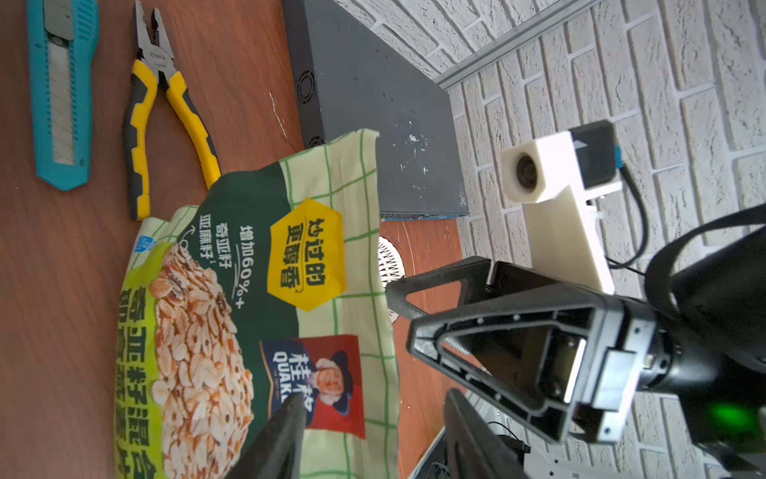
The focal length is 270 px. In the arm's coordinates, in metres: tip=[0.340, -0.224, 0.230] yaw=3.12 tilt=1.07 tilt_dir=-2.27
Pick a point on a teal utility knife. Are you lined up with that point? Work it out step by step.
Teal utility knife: at (62, 27)
Going straight down, the gripper lands at: (324, 387)
Gap right in the image: about -0.121 m
Gap up in the image: about 0.216 m
Image right, in the arm's axes = (cos(yaw), sin(yaw)) = (cos(3.12), sin(3.12)) = (-1.000, 0.022)
Image up, in the arm's axes = (-sin(yaw), cos(yaw)) = (-0.022, -1.000)
Move = gap right * image right + gap up * image up = -0.121 * (-1.000, 0.022) + 0.216 * (-0.022, -1.000) = (0.116, -0.219) m
Target = tip + move = (0.340, -0.224) + (0.116, -0.219) = (0.456, -0.443) m
Length of the move = sqrt(0.116^2 + (-0.219)^2) = 0.248 m
Lined up (within 0.02 m)? 0.248 >= 0.02, so no
